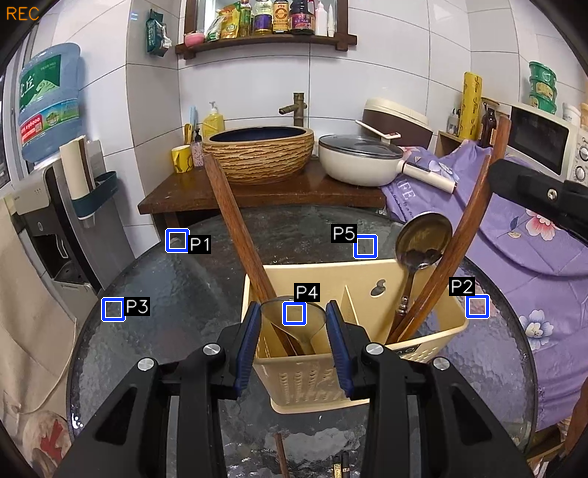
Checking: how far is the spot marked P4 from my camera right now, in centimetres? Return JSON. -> {"estimate_cm": 11.9}
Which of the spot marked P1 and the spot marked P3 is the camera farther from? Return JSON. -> {"estimate": "spot marked P1"}
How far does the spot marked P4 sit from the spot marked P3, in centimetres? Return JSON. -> {"estimate_cm": 36.4}
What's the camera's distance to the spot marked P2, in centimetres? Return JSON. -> {"estimate_cm": 29.5}
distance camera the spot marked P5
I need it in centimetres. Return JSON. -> {"estimate_cm": 44.1}
